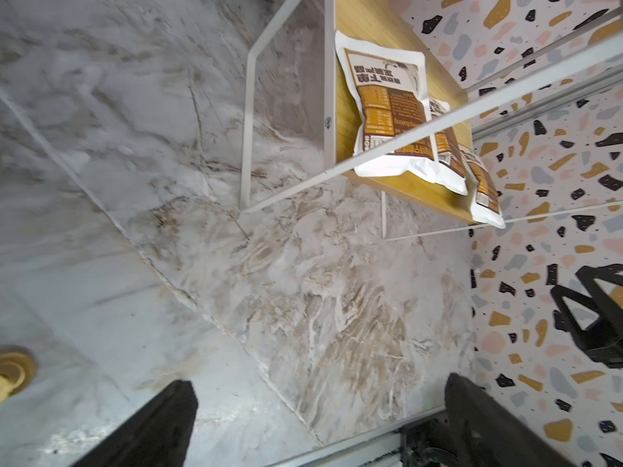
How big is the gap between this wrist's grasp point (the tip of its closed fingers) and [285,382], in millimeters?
270

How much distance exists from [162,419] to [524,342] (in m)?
0.858

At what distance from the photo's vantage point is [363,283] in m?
0.444

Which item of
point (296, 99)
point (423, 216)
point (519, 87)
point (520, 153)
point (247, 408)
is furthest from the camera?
point (520, 153)

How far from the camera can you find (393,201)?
20.84 inches

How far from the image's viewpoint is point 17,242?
0.210 m

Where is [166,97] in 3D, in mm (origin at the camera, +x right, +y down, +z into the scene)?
(-154, -135, 291)

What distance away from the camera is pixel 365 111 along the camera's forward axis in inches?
8.07

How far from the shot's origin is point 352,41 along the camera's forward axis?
230 mm

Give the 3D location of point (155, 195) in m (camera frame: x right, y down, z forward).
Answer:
(-0.157, -0.035, 0.271)

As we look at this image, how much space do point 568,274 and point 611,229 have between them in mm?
125

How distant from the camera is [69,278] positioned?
22.4 cm

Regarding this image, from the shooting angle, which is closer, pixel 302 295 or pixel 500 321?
pixel 302 295

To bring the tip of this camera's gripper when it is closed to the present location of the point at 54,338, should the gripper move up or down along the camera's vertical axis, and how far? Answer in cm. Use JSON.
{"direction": "down", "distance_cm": 2.5}

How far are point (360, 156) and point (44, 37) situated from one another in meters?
0.287

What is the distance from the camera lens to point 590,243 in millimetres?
603

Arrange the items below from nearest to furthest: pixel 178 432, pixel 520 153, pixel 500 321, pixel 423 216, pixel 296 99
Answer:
pixel 178 432
pixel 296 99
pixel 423 216
pixel 500 321
pixel 520 153

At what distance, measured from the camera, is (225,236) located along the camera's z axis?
1.012ft

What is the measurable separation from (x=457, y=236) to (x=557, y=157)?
12.87 inches

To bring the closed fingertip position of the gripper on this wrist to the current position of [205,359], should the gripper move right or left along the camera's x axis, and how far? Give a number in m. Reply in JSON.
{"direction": "left", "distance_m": 0.115}

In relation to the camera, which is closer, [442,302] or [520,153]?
[442,302]

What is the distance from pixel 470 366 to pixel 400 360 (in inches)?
12.81

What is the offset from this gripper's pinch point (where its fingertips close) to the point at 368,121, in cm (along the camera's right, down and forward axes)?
(4.1, -13.4, 11.0)

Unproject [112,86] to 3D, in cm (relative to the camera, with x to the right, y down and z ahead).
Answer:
(-18.9, -13.1, 26.2)

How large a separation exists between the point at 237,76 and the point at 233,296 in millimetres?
261

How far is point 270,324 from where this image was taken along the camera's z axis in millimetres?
329

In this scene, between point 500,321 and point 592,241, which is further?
point 500,321
